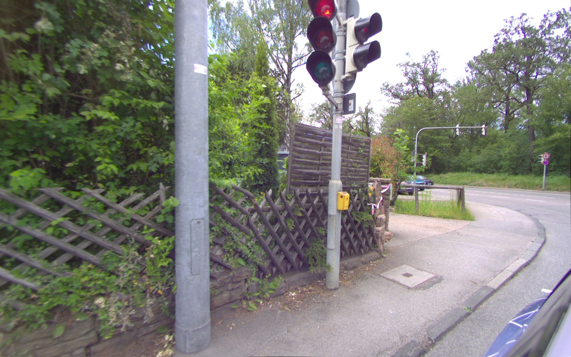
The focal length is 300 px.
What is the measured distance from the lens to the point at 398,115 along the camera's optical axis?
51922 millimetres

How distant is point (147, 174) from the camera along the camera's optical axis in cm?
259

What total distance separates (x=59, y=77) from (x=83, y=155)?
533mm

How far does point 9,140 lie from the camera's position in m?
1.95

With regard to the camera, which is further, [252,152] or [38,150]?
[252,152]

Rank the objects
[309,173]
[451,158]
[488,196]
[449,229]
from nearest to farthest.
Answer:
1. [309,173]
2. [449,229]
3. [488,196]
4. [451,158]

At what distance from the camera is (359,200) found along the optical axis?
443 centimetres

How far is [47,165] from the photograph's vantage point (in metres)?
2.15

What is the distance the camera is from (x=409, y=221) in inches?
318

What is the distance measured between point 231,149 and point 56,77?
1819mm

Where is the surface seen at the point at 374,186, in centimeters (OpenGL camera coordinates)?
(166, -19, -527)

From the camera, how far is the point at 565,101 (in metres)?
30.6

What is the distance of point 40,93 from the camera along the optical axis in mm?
2269

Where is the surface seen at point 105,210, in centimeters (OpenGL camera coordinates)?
(-148, -29, -248)

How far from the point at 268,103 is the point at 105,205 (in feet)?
10.1

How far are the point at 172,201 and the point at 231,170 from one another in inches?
28.5

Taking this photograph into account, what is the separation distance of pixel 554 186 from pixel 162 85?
119 feet

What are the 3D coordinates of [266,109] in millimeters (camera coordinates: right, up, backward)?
(-233, 989, -4616)

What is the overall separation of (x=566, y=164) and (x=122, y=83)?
4470cm

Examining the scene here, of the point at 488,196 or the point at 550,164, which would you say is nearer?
the point at 488,196

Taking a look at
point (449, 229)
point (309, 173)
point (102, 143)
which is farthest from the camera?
point (449, 229)

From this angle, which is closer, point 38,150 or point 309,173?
point 38,150

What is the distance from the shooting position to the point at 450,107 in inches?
1957
